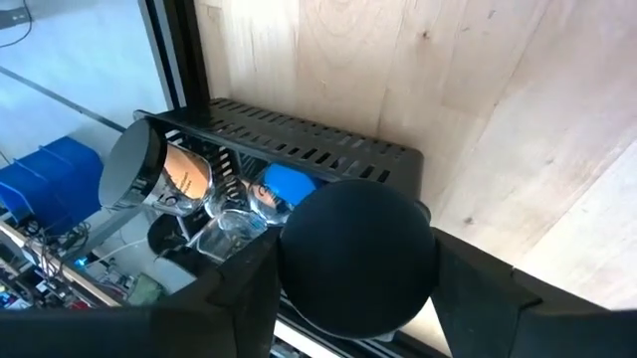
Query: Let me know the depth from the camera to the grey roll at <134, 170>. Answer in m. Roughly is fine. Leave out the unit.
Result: 0.16
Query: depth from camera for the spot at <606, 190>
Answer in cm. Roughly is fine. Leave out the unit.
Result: 13
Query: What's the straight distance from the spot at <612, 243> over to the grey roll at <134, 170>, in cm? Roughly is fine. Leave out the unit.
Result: 23
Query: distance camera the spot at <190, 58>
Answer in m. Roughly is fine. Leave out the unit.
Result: 0.19
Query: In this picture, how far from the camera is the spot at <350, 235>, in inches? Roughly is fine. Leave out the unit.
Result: 4
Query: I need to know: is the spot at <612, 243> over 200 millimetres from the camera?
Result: no
